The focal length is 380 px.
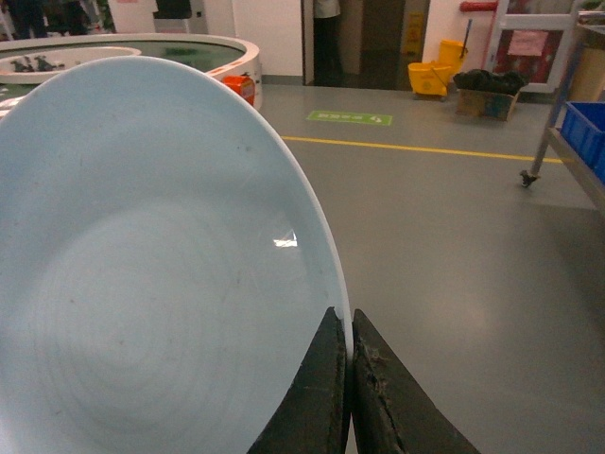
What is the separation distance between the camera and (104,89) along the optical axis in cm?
13.1

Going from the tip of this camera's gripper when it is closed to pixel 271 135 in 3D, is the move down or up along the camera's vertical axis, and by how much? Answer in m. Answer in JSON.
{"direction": "up", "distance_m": 0.050}

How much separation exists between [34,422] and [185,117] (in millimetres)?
125

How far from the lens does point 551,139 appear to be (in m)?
1.930

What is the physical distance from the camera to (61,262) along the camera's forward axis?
14.3 cm

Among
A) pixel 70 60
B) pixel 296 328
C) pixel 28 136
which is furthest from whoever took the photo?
pixel 70 60

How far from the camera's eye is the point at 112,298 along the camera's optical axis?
138mm

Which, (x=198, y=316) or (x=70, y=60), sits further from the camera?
(x=70, y=60)

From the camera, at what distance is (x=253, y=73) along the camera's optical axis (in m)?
1.496

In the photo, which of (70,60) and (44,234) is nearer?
(44,234)

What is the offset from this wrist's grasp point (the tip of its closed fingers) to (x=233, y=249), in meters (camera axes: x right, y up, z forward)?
(-0.033, 0.018, 0.019)

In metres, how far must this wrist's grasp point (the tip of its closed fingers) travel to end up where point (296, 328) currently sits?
0.016

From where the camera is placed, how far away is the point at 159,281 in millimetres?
131

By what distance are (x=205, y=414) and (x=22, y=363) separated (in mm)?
81

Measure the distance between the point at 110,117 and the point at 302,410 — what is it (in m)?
0.121

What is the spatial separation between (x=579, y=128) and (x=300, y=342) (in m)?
2.093

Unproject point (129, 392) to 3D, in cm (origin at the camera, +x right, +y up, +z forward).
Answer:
(-6.1, -5.5, 13.1)

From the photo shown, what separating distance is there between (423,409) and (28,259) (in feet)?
0.500

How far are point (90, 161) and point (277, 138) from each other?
0.082 meters

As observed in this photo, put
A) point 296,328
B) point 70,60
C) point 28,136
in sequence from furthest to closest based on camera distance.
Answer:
1. point 70,60
2. point 28,136
3. point 296,328

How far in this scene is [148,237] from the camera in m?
0.134

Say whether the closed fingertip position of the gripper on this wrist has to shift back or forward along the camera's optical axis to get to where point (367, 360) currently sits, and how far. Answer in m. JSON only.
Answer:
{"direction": "back", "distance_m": 0.024}

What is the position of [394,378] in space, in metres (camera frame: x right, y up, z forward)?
(0.017, -0.027, 0.072)

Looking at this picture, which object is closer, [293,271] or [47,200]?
[293,271]

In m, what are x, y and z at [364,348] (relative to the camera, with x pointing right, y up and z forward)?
(0.012, -0.024, 0.080)

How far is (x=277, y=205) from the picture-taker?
0.112m

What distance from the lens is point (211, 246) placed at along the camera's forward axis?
123 mm
